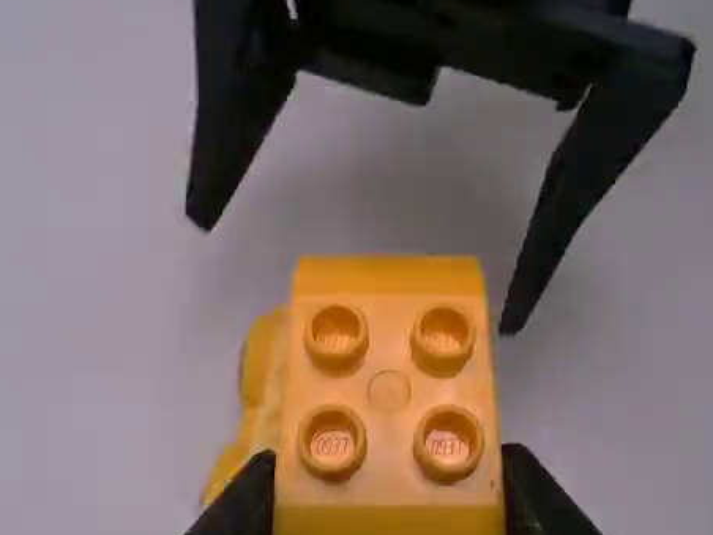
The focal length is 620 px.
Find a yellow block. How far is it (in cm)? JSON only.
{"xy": [391, 501], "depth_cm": 8.3}
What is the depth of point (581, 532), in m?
0.07
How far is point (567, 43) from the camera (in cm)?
16.2
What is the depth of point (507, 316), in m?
0.17
